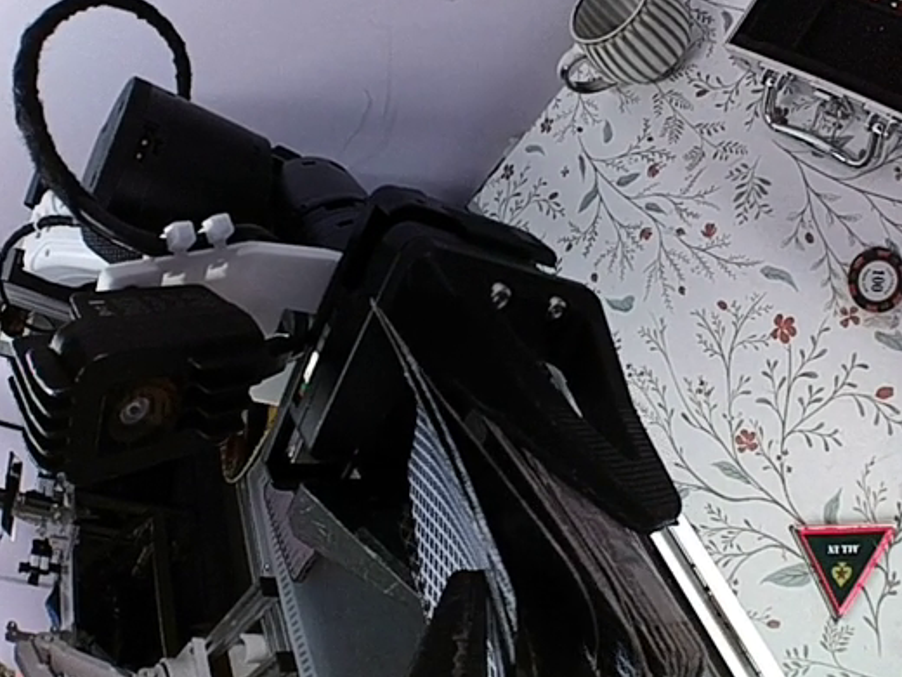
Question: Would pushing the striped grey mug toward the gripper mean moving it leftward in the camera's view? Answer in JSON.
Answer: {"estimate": "yes"}

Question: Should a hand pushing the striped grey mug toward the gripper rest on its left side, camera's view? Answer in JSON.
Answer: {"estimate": "no"}

